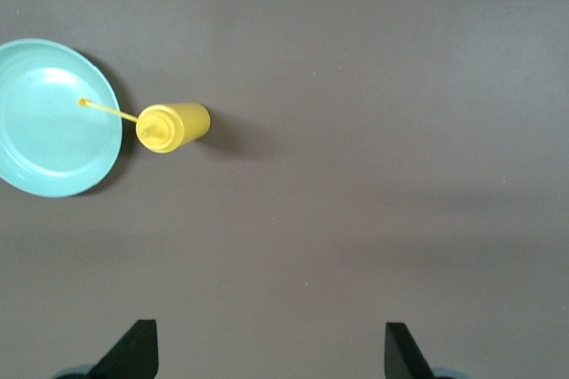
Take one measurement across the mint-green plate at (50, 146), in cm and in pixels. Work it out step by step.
Actual size: about 19.8 cm
Opposite edges: (48, 41), (48, 196)
Apparent size = 196 - 41 = 155 px
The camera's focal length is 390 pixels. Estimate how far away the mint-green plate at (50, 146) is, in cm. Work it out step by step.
Distance = focal length * actual size / apparent size = 390 * 19.8 / 155 = 49.8 cm
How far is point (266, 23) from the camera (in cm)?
49.1
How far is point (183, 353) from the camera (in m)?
0.602
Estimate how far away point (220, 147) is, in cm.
52.6
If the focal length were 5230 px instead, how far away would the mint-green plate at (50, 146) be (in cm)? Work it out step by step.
Distance = focal length * actual size / apparent size = 5230 * 19.8 / 155 = 668.1 cm
